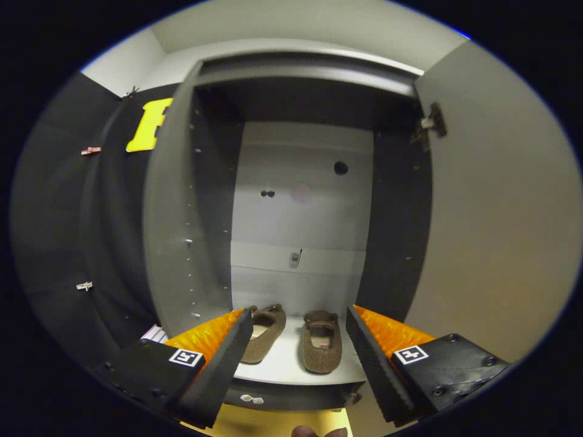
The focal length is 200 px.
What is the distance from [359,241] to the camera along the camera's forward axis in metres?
0.473

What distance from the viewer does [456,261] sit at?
15.2 centimetres

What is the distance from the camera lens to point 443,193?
188mm

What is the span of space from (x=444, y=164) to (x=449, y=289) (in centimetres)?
16.8

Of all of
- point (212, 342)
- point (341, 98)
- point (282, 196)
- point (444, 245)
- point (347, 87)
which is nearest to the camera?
point (212, 342)

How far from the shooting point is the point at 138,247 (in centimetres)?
58.6

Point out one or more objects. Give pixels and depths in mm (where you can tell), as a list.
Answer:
- hinge (434,124): 186 mm
- cabinet door (502,230)
- shoe cabinet (302,200): 490 mm
- light bottom shelf (286,364): 287 mm

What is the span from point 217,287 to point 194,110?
0.403 m

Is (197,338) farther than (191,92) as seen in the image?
No

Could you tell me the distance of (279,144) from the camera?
19.49 inches

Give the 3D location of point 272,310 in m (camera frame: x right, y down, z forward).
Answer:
(-0.047, 0.250, 0.426)

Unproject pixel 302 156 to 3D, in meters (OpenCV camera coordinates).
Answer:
(0.028, -0.185, 0.492)

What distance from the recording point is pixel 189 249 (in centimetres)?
29.5

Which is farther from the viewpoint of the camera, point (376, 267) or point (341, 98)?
point (376, 267)

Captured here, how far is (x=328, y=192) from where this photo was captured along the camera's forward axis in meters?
0.485

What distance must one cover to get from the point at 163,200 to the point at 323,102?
33.1cm

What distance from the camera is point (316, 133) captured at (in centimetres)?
48.8

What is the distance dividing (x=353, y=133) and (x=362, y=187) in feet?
0.575
